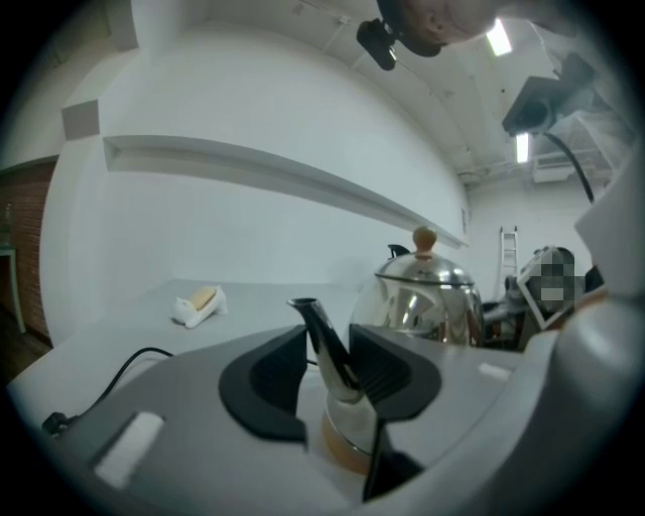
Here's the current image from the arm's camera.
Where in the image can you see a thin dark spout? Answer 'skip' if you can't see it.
325,338
